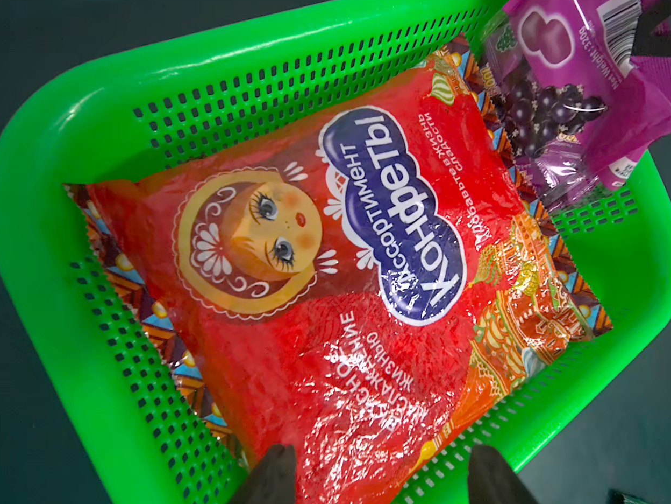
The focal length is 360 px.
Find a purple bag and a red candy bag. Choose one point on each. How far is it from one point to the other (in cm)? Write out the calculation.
Purple bag: at (587, 100), depth: about 22.4 cm
Red candy bag: at (336, 255), depth: about 18.2 cm
Offset in the image plane: about 17.6 cm
Depth offset = 22.4 - 18.2 = 4.2 cm
Total distance = sqrt(offset in the image plane^2 + depth offset^2) = sqrt(17.6^2 + 4.2^2) = 18.1 cm
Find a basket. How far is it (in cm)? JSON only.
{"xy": [164, 103], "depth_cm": 18.8}
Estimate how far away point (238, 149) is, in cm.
19.1
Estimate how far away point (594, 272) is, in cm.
30.6
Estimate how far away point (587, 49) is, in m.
0.213
